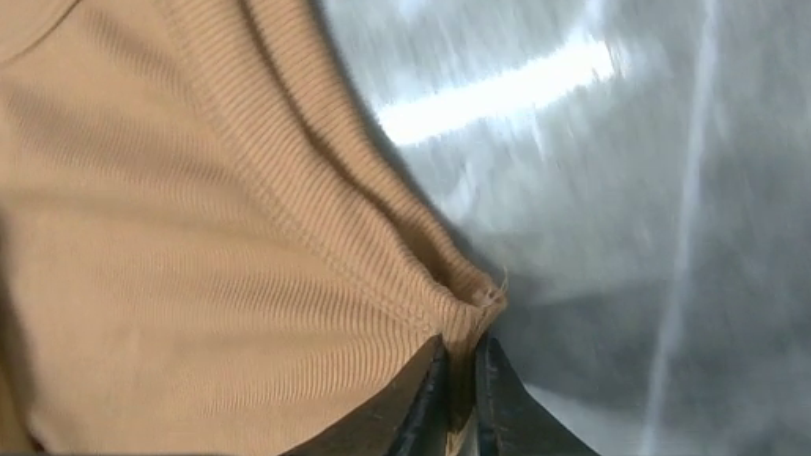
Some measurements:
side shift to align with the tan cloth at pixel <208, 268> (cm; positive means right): -7.4
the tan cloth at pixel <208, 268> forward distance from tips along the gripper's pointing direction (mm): 33
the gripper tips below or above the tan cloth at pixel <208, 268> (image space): below
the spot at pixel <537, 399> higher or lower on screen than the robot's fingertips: lower
